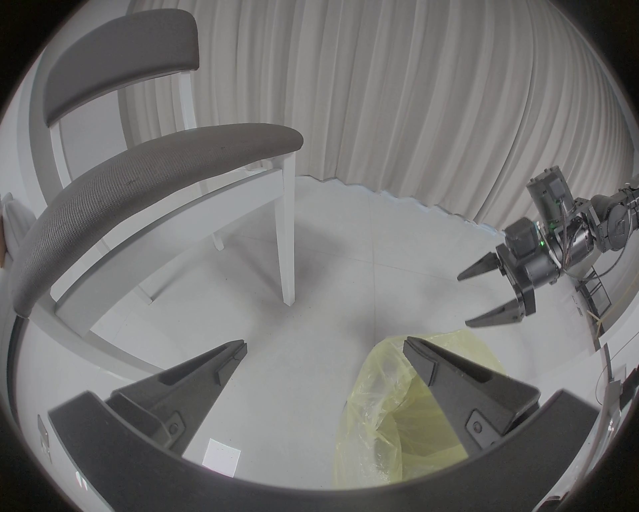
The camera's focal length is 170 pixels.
Give me the depth of the point at x=207, y=280. Reply in plain English.
Answer:
The camera is 55.5 cm from the point at x=207, y=280.
quick check: the point at x=328, y=124 or the point at x=428, y=292 closer to cam? Reply in plain English.
Answer:
The point at x=428, y=292 is nearer.
What's the 3D distance the point at x=328, y=124 to the point at x=165, y=293? Reply in plain English.
Answer:
My estimate is 119.1 cm.
